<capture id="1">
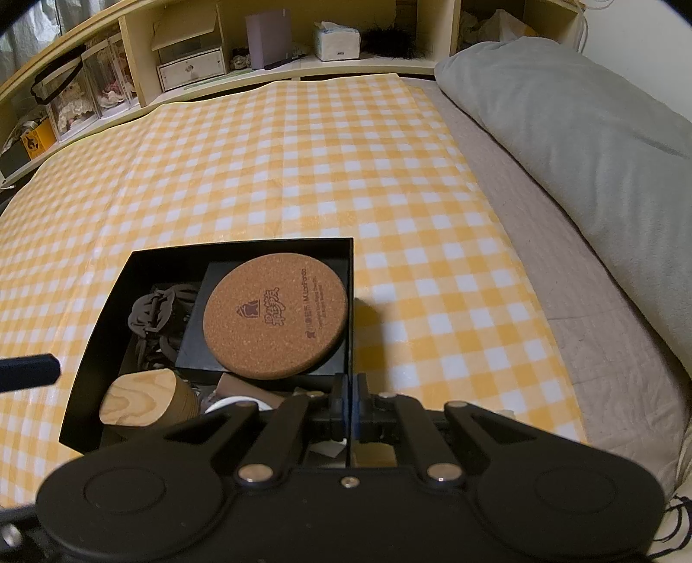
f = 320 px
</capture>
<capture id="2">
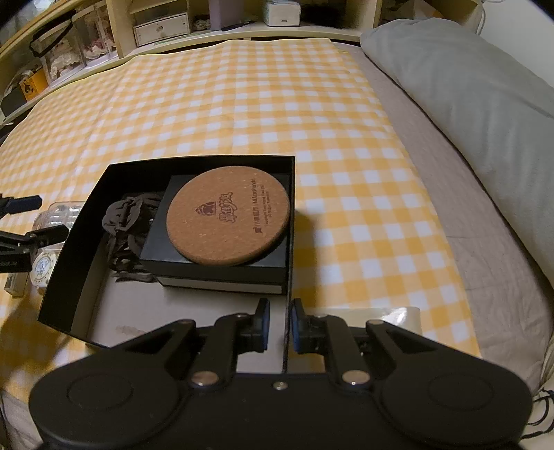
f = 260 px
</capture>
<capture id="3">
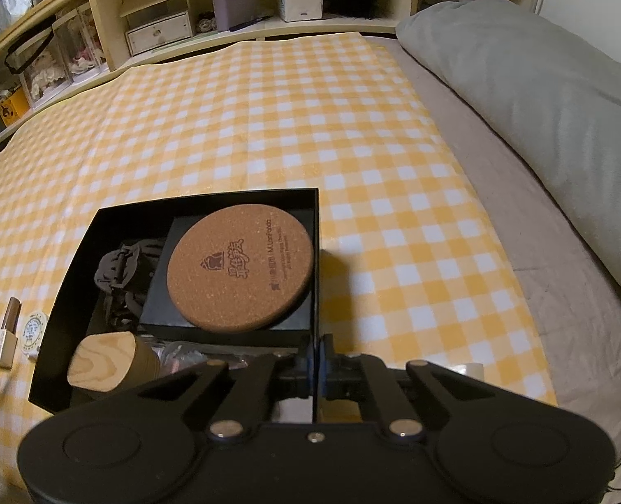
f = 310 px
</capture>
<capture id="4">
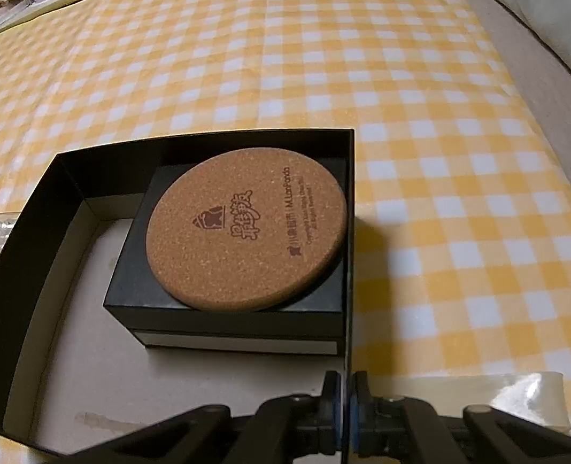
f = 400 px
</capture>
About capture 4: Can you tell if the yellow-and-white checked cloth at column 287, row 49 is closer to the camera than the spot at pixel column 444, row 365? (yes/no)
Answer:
No
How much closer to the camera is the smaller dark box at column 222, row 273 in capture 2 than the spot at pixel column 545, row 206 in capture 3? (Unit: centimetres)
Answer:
10.2
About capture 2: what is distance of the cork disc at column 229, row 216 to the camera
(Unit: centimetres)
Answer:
18.7
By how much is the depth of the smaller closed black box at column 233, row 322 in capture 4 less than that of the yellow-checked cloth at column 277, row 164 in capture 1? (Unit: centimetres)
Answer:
21.8
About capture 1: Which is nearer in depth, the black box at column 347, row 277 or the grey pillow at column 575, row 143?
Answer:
black box
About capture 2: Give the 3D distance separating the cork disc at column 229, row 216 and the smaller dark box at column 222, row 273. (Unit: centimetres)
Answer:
4.2
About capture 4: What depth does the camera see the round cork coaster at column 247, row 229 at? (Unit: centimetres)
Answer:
18.0
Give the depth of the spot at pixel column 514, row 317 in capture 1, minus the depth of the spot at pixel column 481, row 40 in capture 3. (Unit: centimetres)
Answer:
-8.6
